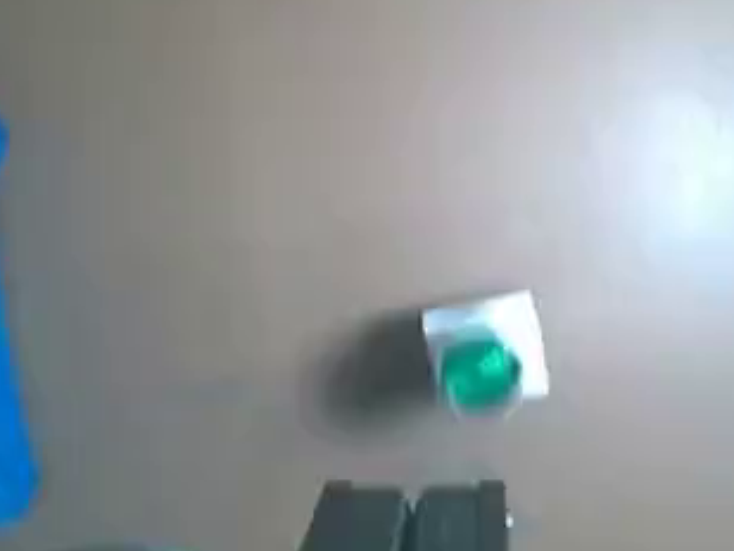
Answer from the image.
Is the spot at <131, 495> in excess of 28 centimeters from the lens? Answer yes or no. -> yes
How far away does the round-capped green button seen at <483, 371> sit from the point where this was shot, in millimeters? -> ~264 millimeters
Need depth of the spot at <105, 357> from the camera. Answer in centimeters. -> ~36.4 centimeters
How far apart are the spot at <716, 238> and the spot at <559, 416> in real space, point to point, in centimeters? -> ~8.8 centimeters
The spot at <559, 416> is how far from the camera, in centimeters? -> ~34.0 centimeters
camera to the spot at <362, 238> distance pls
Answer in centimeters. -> ~34.4 centimeters
